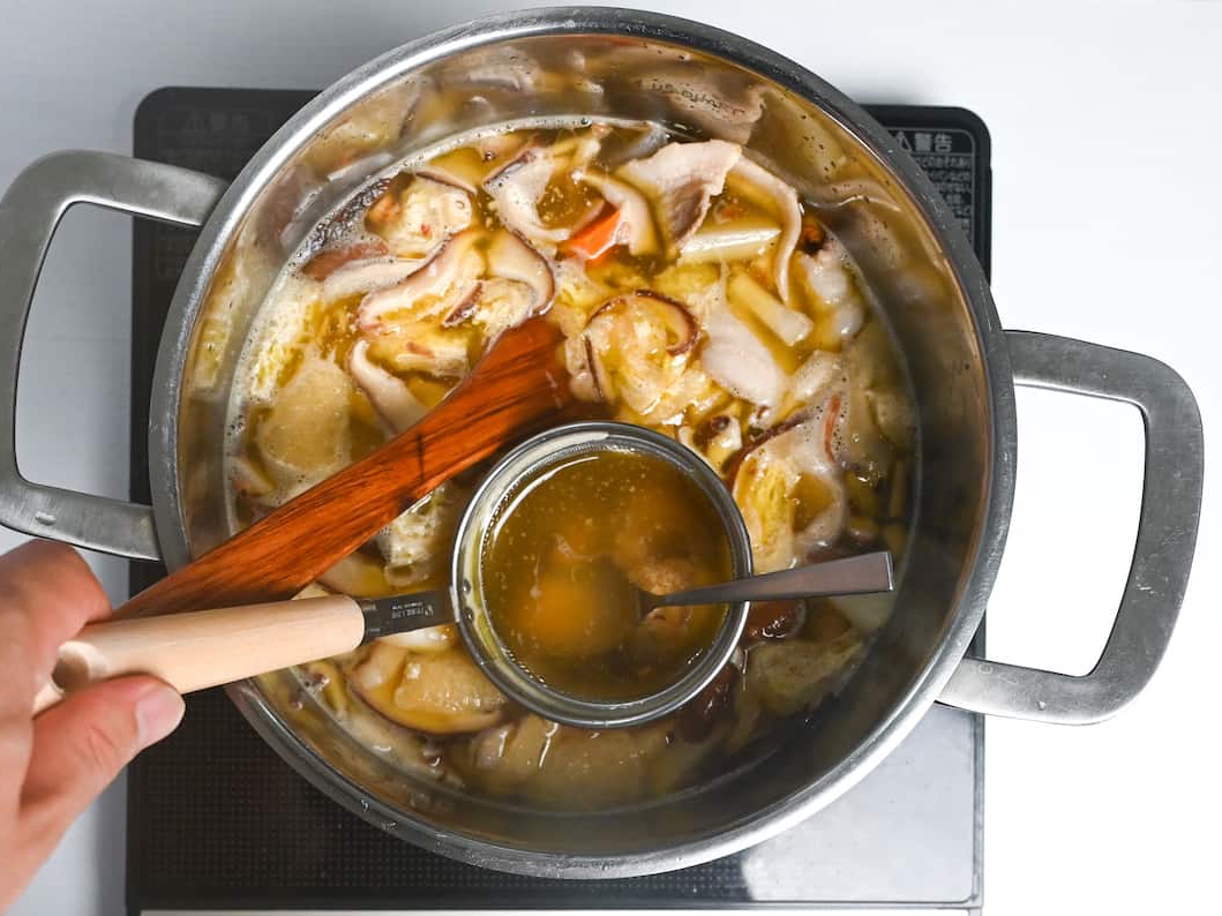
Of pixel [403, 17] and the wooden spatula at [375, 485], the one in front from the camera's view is the wooden spatula at [375, 485].
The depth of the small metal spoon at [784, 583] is 39 centimeters.
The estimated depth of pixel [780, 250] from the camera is 45 centimeters.
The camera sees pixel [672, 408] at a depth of 44 centimeters.
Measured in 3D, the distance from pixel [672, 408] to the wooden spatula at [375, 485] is 10 centimeters.
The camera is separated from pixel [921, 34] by 48 centimeters.
